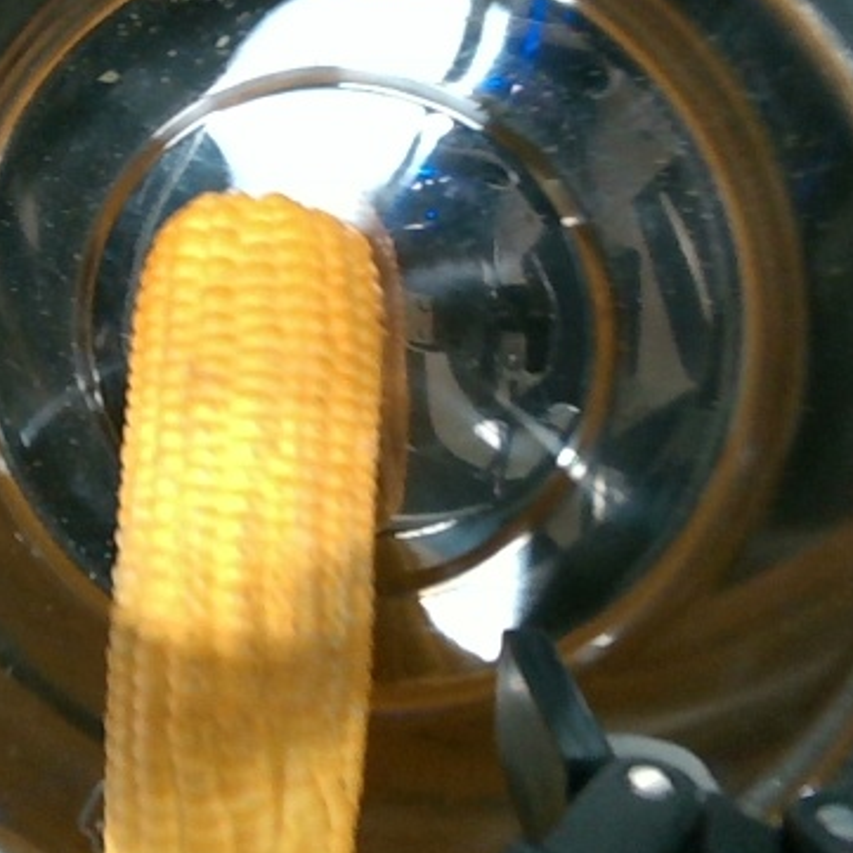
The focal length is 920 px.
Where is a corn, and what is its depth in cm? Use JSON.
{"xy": [254, 419], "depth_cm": 17.3}
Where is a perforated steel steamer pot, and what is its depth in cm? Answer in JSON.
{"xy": [662, 43], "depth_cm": 17.9}
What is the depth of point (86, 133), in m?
0.22
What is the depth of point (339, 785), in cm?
16.7
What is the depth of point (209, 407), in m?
0.17
